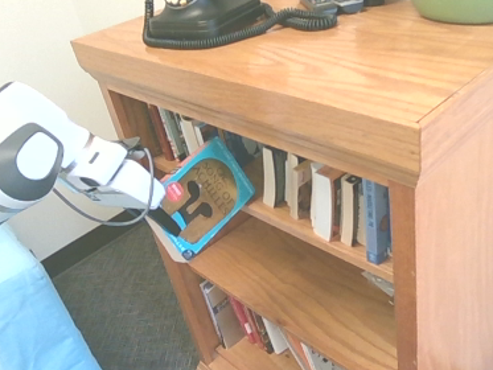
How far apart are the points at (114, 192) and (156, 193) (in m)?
0.080
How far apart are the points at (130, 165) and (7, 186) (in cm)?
16.4
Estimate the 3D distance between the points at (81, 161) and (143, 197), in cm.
10.2
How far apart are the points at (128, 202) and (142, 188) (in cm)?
6.6
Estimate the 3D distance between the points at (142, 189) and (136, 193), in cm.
1.0
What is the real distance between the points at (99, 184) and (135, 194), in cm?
5.1
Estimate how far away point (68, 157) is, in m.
0.738
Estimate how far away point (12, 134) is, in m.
0.665
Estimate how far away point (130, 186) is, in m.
0.743
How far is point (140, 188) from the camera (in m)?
0.751
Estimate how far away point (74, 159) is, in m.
0.743
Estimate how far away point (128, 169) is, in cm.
74.8
